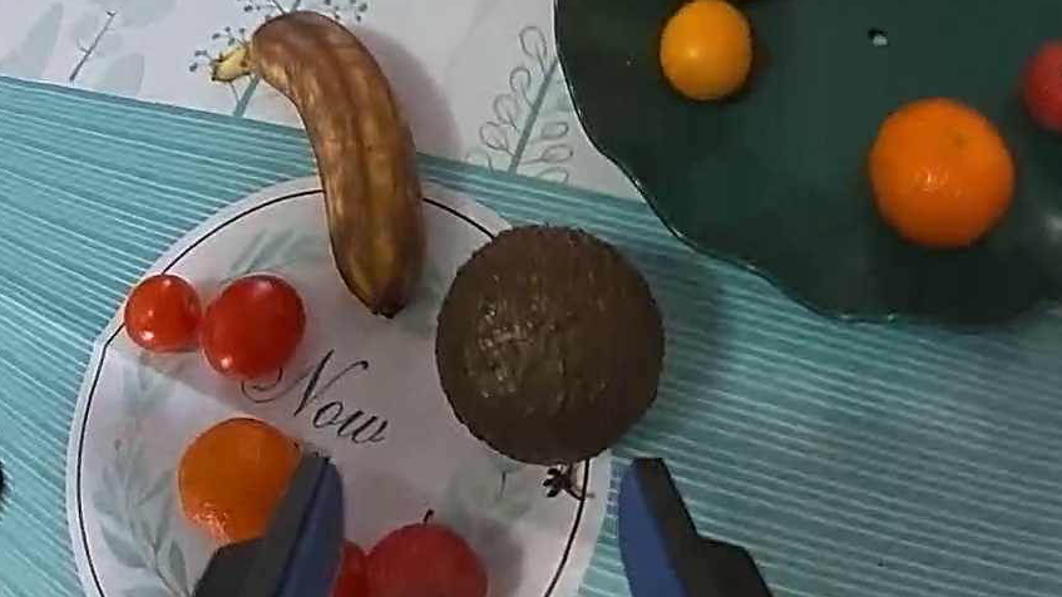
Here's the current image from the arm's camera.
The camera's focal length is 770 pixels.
**Question:** Would the banana be right of centre in a horizontally flipped copy of this image?
**Answer:** Yes.

**Question:** Would light from a torch held at the avocado have to travel left or right across the picture to reach the banana?
**Answer:** Left.

**Question:** Relative to the banana, does the avocado belong to the background or the foreground of the shot?
**Answer:** The foreground.

**Question:** If you crop this photo from the bottom edge upward, is the avocado the last of the two to be cut away, compared with the banana?
**Answer:** No.

